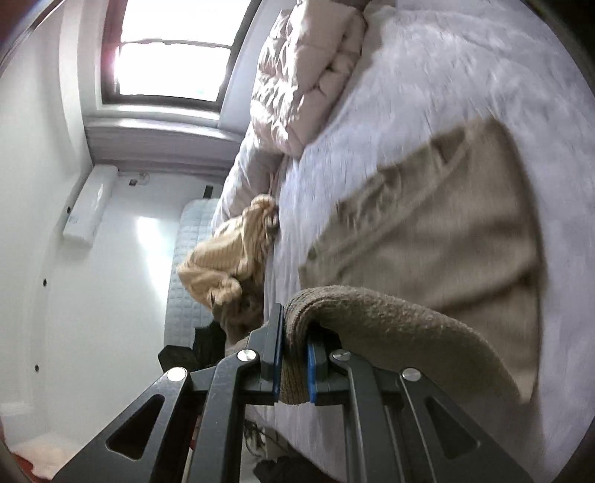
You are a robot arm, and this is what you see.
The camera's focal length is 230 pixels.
Can you tell how far the point at (472, 149) is from the camera, in mm? Leave out the unit. 172
Give me the depth of the point at (121, 269). Report lengths in mm. Leave out the unit. 1635
quick q: the point at (457, 257) farther from cam than the point at (246, 259)? (yes/no) no
Which one's further back, the point at (171, 83) or the point at (312, 201)? point at (171, 83)
How far does the camera sit from the point at (170, 207), in mm? Leave out the unit. 2071
